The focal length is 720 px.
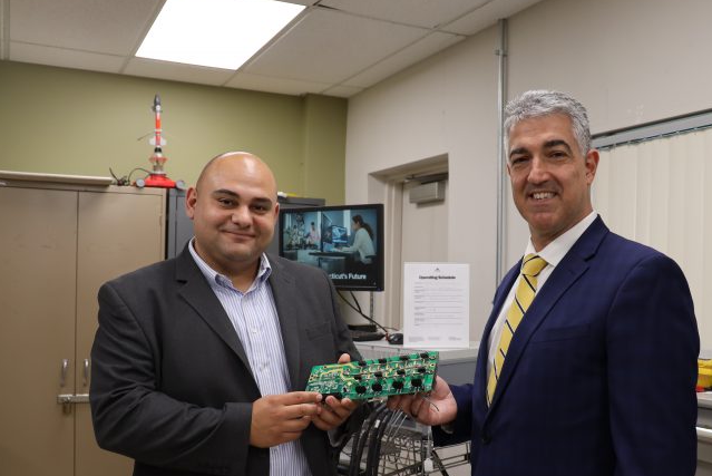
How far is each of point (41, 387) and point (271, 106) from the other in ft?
8.05

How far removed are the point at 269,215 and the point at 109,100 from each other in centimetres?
360

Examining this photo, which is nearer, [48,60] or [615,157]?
[615,157]

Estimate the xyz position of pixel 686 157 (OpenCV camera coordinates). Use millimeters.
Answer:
(1276, -309, 2727)

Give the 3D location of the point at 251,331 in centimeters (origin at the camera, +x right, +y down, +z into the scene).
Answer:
(-24, 21, 166)

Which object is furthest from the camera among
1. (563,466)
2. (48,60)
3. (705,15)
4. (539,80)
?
(48,60)

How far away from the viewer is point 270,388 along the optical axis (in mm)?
1622

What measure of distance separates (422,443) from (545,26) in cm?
218

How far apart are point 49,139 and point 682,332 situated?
4393 millimetres

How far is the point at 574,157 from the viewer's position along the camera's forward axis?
138 centimetres

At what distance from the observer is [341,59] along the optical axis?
4.45 metres

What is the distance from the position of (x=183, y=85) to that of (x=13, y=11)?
1386mm

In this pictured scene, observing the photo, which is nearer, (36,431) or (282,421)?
(282,421)

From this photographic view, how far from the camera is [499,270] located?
11.9 feet

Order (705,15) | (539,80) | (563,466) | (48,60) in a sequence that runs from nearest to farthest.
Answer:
(563,466), (705,15), (539,80), (48,60)

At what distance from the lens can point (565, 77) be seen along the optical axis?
332cm

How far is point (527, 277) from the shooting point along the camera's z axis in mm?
1464

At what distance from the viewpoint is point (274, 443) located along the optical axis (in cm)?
145

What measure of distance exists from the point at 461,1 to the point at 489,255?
1.26 m

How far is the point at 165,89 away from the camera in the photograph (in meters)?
5.02

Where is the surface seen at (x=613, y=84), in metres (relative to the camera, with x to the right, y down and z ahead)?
(1.10, -0.66, 3.06)

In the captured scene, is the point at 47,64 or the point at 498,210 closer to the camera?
the point at 498,210

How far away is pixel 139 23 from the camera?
3.93 m
